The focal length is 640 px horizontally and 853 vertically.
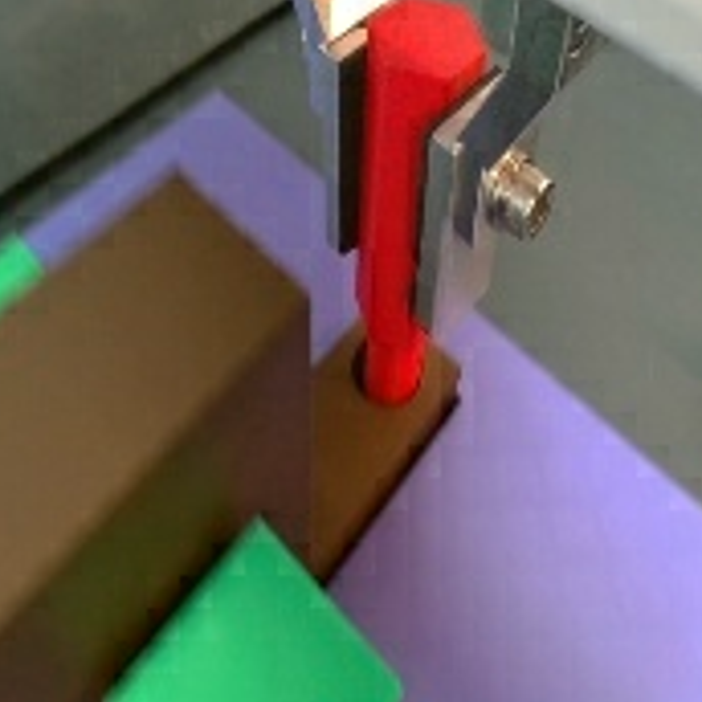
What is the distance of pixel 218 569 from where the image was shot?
0.325ft

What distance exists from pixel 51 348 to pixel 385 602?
0.304ft

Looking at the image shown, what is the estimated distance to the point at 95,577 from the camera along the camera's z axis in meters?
0.08

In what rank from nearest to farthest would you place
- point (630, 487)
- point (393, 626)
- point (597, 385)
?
point (393, 626) → point (630, 487) → point (597, 385)

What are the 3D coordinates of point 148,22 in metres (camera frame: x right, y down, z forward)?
(-0.100, -0.122, 0.321)

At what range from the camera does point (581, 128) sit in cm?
33.4

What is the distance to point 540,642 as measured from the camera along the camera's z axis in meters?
0.15

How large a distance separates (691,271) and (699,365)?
43 millimetres

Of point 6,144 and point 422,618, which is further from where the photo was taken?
point 6,144

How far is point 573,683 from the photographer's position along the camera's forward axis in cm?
14.2

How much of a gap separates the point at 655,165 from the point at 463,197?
10.23 inches

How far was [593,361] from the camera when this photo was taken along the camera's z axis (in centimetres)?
25.9

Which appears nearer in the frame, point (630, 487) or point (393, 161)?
point (393, 161)

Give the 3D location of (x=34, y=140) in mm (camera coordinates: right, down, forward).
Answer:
(-142, -71, 291)

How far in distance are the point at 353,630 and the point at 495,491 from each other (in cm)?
8.0

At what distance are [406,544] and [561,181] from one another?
0.20m

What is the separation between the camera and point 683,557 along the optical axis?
159 millimetres

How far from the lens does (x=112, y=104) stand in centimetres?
31.1

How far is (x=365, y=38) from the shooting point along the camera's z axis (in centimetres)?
12.1

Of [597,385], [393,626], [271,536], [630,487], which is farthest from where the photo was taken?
[597,385]

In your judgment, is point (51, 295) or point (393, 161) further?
point (393, 161)

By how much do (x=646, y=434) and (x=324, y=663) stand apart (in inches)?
7.52

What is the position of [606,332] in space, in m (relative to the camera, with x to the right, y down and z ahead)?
(0.107, -0.006, 0.267)
